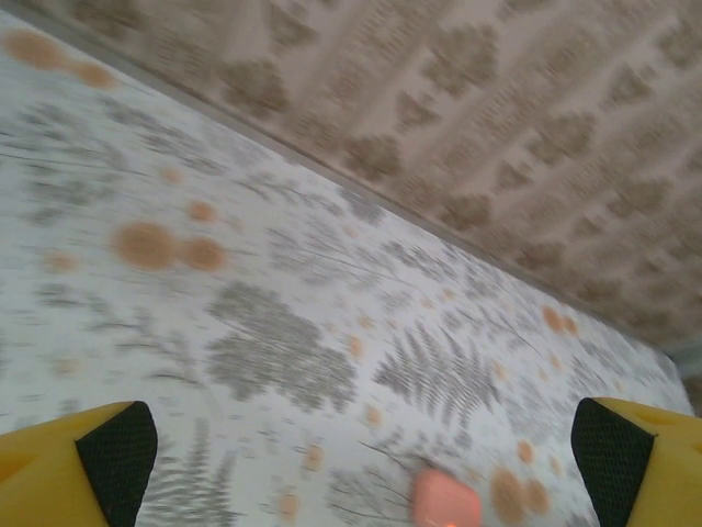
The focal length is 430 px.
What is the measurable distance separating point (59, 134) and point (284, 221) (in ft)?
0.585

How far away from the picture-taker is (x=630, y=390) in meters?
0.598

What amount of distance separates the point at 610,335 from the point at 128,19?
72.3cm

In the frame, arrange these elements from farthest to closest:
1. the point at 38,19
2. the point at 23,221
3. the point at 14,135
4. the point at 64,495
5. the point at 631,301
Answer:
the point at 631,301 > the point at 38,19 > the point at 14,135 > the point at 23,221 > the point at 64,495

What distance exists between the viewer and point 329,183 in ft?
1.463

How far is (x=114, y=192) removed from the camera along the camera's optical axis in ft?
1.005

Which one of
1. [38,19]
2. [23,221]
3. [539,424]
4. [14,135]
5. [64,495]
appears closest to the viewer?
[64,495]

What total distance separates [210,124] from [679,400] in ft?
2.582

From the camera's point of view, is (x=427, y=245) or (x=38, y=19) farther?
(x=427, y=245)

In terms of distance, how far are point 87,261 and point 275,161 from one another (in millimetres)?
198

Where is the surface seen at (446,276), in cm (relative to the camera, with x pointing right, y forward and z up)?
(10.4, 48.3, -1.3)

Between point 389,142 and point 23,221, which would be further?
point 389,142

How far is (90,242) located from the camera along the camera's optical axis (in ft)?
0.919

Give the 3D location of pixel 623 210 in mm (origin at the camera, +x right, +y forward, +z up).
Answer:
(326, 513, 65)

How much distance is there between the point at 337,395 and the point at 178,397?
11.8 centimetres

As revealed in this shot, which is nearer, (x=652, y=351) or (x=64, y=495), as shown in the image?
(x=64, y=495)

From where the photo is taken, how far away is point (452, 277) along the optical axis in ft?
1.602

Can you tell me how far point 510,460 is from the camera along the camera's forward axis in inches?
15.79

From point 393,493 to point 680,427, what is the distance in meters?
0.284

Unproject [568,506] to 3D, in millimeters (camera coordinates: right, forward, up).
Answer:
(210, 416, -238)

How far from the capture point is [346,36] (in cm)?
37.0

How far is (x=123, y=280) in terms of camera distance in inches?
11.04

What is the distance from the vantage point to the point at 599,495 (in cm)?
8.4
